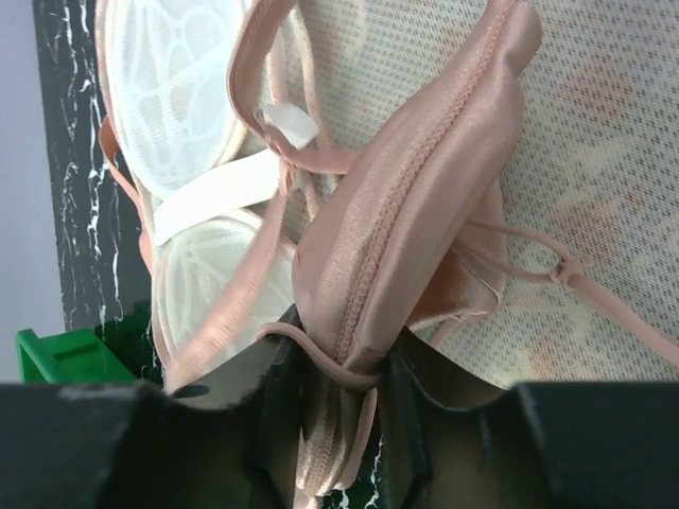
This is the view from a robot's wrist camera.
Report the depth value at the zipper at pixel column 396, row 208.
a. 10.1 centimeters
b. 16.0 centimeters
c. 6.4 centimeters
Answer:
a. 10.1 centimeters
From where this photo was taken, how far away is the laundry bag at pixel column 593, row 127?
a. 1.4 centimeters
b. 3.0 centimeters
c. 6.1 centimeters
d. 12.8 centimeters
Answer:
d. 12.8 centimeters
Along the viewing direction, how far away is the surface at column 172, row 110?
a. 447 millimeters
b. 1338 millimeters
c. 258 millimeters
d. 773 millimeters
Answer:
c. 258 millimeters
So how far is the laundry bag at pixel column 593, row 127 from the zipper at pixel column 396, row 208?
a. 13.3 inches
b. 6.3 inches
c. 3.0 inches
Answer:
c. 3.0 inches
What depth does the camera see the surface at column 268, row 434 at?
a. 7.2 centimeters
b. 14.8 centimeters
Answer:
a. 7.2 centimeters
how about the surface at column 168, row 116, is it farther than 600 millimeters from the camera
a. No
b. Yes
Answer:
a. No
